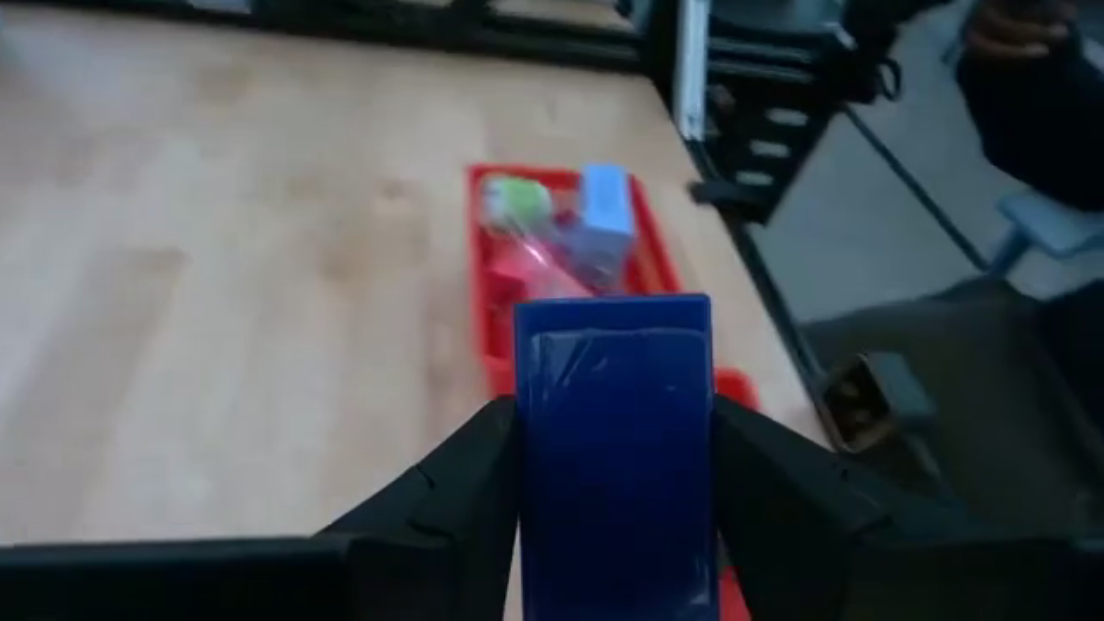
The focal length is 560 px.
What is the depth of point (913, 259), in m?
1.92
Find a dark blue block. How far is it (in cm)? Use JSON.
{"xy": [611, 352], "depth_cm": 9.0}
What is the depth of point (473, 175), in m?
0.34
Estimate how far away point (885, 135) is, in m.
2.49
